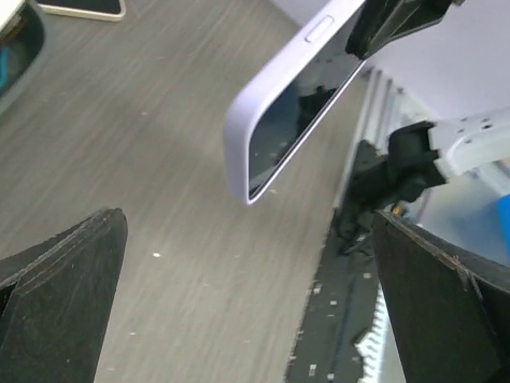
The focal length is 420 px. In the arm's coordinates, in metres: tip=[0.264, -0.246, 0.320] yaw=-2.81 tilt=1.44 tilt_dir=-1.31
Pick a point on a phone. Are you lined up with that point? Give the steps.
Phone: pixel (282, 104)
Spot straight below the gripper: (83, 338)
Gap right in the picture ≈ 0.007 m
Gap up in the picture ≈ 0.042 m
Picture right, in the arm's axes = (cos(yaw), sin(yaw)) = (cos(-2.81), sin(-2.81)) = (-0.946, -0.326)
Picture up, in the arm's axes = (-sin(yaw), cos(yaw)) = (0.326, -0.946)
Move = gap right × picture right + gap up × picture up = 0.007 × (-0.946, -0.326) + 0.042 × (0.326, -0.946) = (0.007, -0.042) m
Goal = tip + move = (0.264, -0.246) + (0.007, -0.042) = (0.271, -0.288) m
Length of the move = √(0.007² + (-0.042)²) = 0.043 m
Lined up (within 0.02 m)? 0.043 ≥ 0.02, so no
